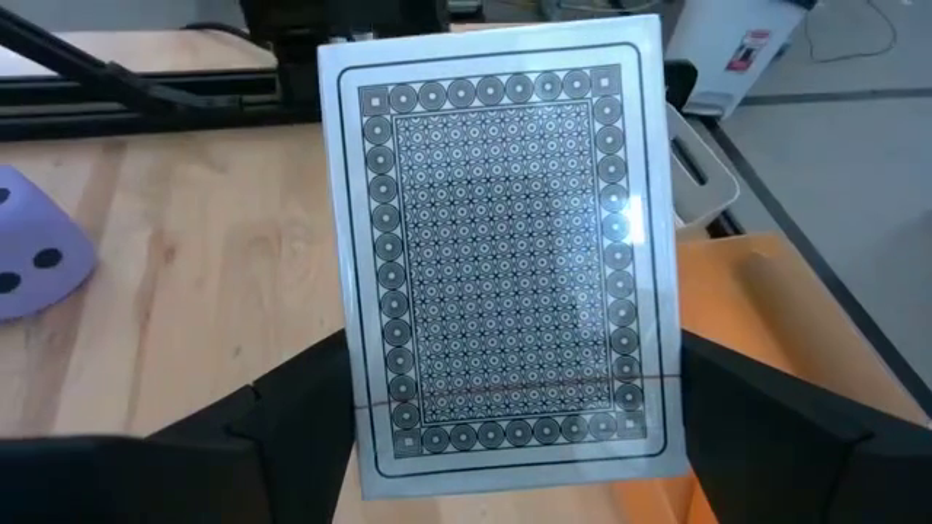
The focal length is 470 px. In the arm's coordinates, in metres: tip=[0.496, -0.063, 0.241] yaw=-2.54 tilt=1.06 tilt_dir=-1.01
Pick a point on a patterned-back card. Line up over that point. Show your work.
Patterned-back card: pixel (501, 249)
Going straight down, the gripper lands at: (513, 344)
Error right in the image ≈ -0.005 m
Error up in the image ≈ 0.006 m
Image right, in the arm's axes = (cos(yaw), sin(yaw)) = (cos(-2.54), sin(-2.54)) = (-0.824, -0.566)
Image up, in the arm's axes = (-sin(yaw), cos(yaw)) = (0.566, -0.824)
Move = error right × image right + error up × image up = -0.005 × (-0.824, -0.566) + 0.006 × (0.566, -0.824) = (0.008, -0.002) m
New position = tip + move = (0.496, -0.063) + (0.008, -0.002) = (0.504, -0.065) m
Length of the move = √(0.008² + (-0.002)²) = 0.008 m
Lined up to begin with (within 0.02 m)? 0.008 < 0.02, so yes
